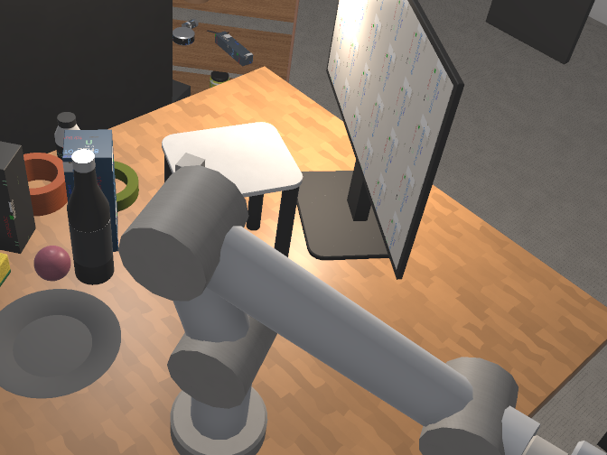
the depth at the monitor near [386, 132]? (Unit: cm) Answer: 109.6 cm.
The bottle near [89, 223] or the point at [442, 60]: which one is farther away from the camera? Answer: The bottle near [89, 223].
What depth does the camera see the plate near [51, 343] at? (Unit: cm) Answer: 106.5 cm.
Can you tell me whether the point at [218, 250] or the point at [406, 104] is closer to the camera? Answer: The point at [218, 250].
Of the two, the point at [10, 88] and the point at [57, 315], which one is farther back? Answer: The point at [10, 88].
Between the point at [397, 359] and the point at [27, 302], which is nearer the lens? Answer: The point at [397, 359].
